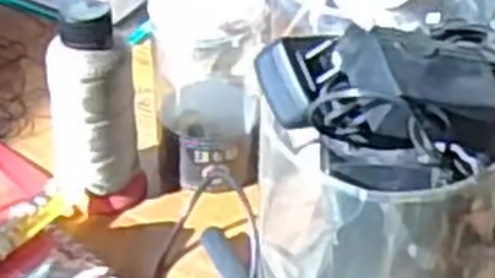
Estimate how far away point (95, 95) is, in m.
0.561
